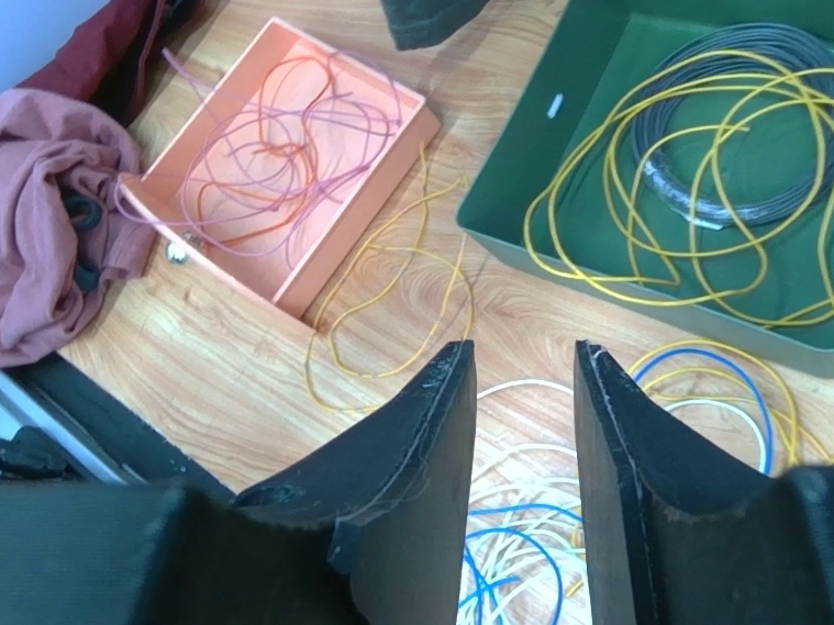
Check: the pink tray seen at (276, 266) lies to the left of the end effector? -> yes
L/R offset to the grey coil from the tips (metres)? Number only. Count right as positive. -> 0.14
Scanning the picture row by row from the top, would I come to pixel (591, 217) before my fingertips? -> yes
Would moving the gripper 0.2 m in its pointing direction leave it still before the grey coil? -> yes
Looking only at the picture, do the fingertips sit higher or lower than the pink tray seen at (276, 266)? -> lower
